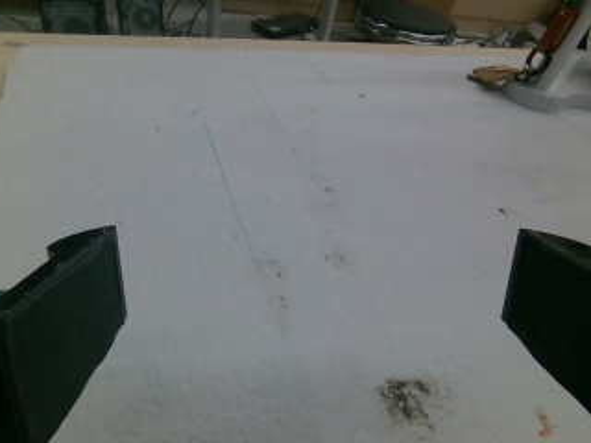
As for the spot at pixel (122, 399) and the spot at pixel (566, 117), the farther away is the spot at pixel (566, 117).
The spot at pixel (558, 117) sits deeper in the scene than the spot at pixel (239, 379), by 240 mm.
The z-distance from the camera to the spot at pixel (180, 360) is 156 mm.
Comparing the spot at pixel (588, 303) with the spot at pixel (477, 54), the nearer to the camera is the spot at pixel (588, 303).
